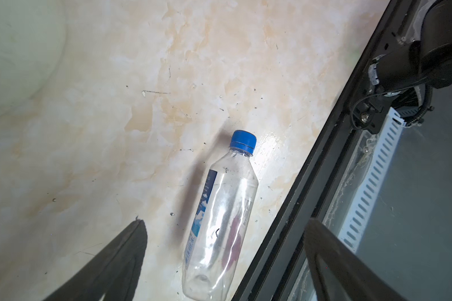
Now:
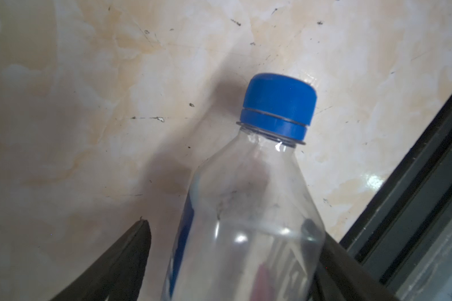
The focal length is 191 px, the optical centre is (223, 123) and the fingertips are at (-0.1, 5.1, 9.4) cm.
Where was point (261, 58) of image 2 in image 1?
[232, 123]
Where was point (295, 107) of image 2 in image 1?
[249, 141]
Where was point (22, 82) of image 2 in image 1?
[137, 136]
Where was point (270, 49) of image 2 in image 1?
[236, 119]
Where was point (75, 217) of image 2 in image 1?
[153, 197]
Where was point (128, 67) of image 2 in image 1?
[179, 129]
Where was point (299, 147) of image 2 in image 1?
[251, 156]
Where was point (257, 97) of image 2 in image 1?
[236, 137]
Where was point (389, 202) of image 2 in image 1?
[300, 187]
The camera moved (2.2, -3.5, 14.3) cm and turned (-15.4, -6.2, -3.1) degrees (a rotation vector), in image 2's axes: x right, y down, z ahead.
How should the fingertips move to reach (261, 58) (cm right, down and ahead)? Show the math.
Match in image 1: (232, 123)
Lens distortion: small, but non-square pixels can throw off triangulation
Depth ≈ 11.2 cm
Right of the camera ≈ 2.2 cm
Down from the camera ≈ -3.5 cm
Offset = (right, down, depth) − fingertips = (2.2, -3.5, 11.2) − (-0.1, 5.1, 9.4) = (2.3, -8.6, 1.8) cm
Between the fingers? no
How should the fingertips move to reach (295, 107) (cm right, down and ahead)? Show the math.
Match in image 1: (249, 141)
Lens distortion: small, but non-square pixels can throw off triangulation
Depth ≈ 7.6 cm
Right of the camera = (x − centre x) × depth / focal length = (295 − 223) × 7.6 / 191 = 2.9 cm
Down from the camera = (y − centre y) × depth / focal length = (107 − 123) × 7.6 / 191 = -0.6 cm
Offset = (right, down, depth) − fingertips = (2.9, -0.6, 7.6) − (-0.1, 5.1, 9.4) = (3.0, -5.7, -1.8) cm
Between the fingers? no
